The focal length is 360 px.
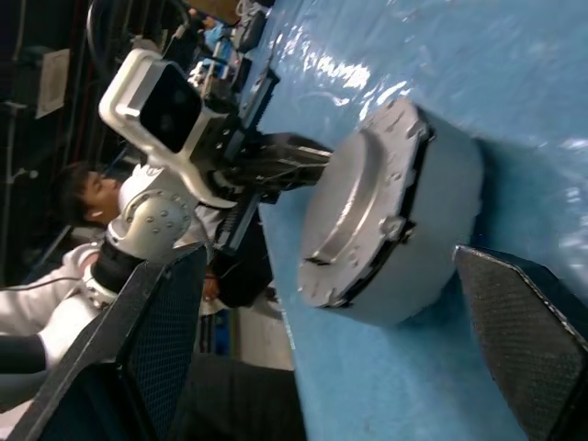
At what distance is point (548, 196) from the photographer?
4.43 inches

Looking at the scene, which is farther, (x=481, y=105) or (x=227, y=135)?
(x=227, y=135)

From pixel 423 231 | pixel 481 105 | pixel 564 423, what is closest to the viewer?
pixel 564 423

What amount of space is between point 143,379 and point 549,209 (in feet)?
0.395

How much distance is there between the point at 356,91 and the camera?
26.6cm

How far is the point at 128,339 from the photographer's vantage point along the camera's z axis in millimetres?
60

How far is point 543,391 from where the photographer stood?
6.6cm

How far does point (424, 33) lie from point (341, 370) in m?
0.192

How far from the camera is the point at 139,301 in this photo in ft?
0.221

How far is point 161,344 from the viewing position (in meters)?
0.069

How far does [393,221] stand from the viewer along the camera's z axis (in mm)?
112

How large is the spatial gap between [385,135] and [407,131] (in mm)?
16

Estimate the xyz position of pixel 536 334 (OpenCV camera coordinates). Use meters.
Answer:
(0.046, 0.021, 0.068)

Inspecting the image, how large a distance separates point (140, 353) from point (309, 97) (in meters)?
0.342

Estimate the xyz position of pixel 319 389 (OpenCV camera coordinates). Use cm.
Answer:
(1.7, 9.5, 20.9)

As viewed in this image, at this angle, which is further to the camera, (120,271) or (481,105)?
(120,271)

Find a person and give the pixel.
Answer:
(96, 195)

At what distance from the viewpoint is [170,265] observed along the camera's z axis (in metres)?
0.080
